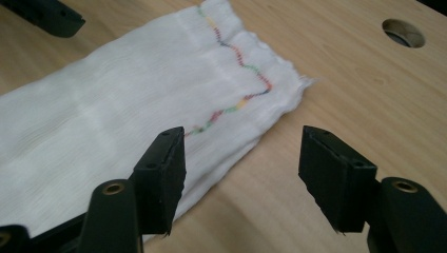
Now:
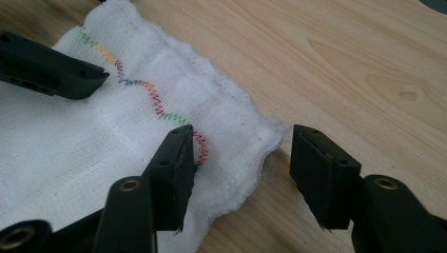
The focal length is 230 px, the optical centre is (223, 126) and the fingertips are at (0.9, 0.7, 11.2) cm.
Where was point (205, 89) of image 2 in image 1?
[267, 56]
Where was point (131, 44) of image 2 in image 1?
[225, 22]
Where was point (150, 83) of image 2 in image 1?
[236, 48]
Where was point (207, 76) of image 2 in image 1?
[267, 50]
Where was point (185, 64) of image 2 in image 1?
[254, 42]
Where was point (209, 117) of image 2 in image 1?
[270, 70]
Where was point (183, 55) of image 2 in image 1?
[253, 38]
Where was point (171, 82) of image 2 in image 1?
[248, 50]
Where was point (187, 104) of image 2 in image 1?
[258, 62]
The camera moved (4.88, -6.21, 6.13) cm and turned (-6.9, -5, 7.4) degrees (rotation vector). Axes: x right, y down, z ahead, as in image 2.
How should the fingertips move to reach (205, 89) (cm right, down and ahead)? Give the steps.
Match in image 1: (267, 56)
Lens distortion: small
With the camera's turn undone = (267, 56) rotated by (6.9, 5, -7.4) degrees = (279, 16)
Parallax in x = 279 - 205 = 74 px
Pixels from centre = 279 - 223 = 56 px
Depth = (focal length * move right - pixels from centre * move ahead) / parallax = (230 * 4.88 - 56 * 6.13) / 74 = (1122.4 - 343.28) / 74 = 779.12 / 74 = 10.5 cm
Right of the camera = (x - centre x) * depth / focal length = (205 - 223) * 10.5 / 230 = -0.8 cm
Down from the camera = (y - centre y) * depth / focal length = (89 - 126) * 10.5 / 230 = -1.7 cm
From the fingertips = (right, down, depth) - fingertips = (-0.8, -1.7, 10.5) - (0.9, 0.7, 11.2) = (-1.7, -2.4, -0.7) cm
Is that point where the fingertips would close? no
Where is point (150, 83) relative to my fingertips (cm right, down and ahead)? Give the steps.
Match in image 1: (236, 48)
Lens distortion: small
With the camera's turn undone = (236, 48) rotated by (6.9, 5, -7.4) degrees = (245, 13)
Parallax in x = 245 - 150 = 95 px
Pixels from centre = 245 - 223 = 22 px
Depth = (focal length * move right - pixels from centre * move ahead) / parallax = (230 * 4.88 - 22 * 6.13) / 95 = (1122.4 - 134.86) / 95 = 987.54 / 95 = 10.4 cm
Right of the camera = (x - centre x) * depth / focal length = (150 - 223) * 10.4 / 230 = -3.3 cm
Down from the camera = (y - centre y) * depth / focal length = (83 - 126) * 10.4 / 230 = -1.9 cm
From the fingertips = (right, down, depth) - fingertips = (-3.3, -1.9, 10.4) - (0.9, 0.7, 11.2) = (-4.2, -2.6, -0.8) cm
Is that point where the fingertips would close? no
